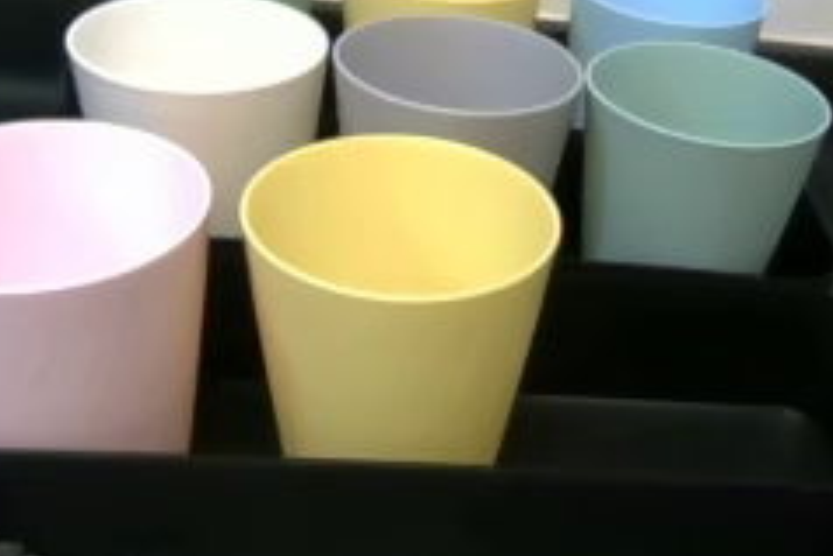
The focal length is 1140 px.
Q1. Which direction, as seen by the camera, would carry the pale pink cup at x=36, y=222 toward the yellow cup at x=400, y=229 rather than away from it: left or right?
A1. right

Q2. Sweeping your gaze from the left side of the picture, which of the yellow cup at x=400, y=229 or the pale pink cup at x=36, y=222 would you notice earlier?
A2. the pale pink cup

